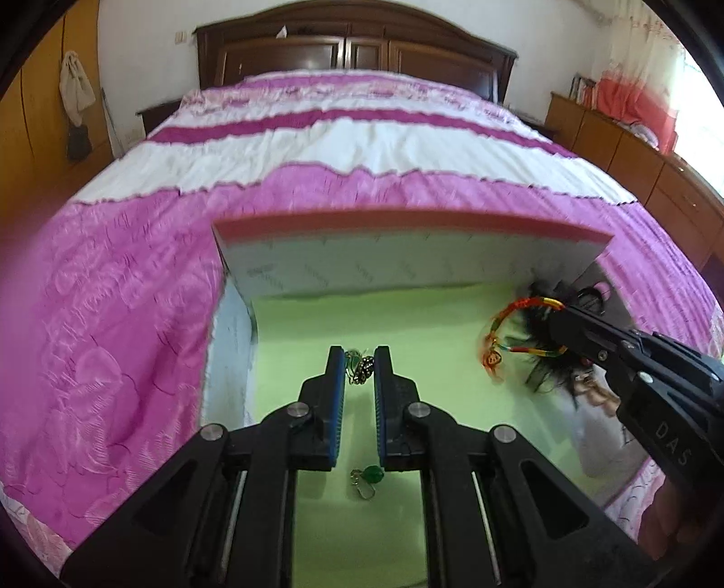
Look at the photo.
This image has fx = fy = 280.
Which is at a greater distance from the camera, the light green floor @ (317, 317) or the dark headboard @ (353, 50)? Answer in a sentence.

Comparing how far the light green floor @ (317, 317) and the dark headboard @ (353, 50) are from the camera, the farther is the dark headboard.

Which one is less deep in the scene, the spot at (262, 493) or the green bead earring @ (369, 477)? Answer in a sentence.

Checking the spot at (262, 493) against the green bead earring @ (369, 477), the one with less depth is the spot at (262, 493).

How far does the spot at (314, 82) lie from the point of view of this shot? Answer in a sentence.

Seen from the camera, the spot at (314, 82) lies at a depth of 37 inches.

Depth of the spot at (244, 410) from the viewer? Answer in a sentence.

The spot at (244, 410) has a depth from the camera of 5 inches.

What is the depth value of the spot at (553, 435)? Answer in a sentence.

The estimated depth of the spot at (553, 435) from the camera is 5 inches.

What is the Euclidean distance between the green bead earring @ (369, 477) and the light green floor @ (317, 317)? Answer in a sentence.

The direct distance between the green bead earring @ (369, 477) and the light green floor @ (317, 317) works out to 4 inches.

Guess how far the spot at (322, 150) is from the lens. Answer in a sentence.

From the lens, the spot at (322, 150) is about 14 inches away.

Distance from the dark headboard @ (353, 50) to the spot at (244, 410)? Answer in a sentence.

The direct distance between the spot at (244, 410) and the dark headboard @ (353, 50) works out to 68 inches.

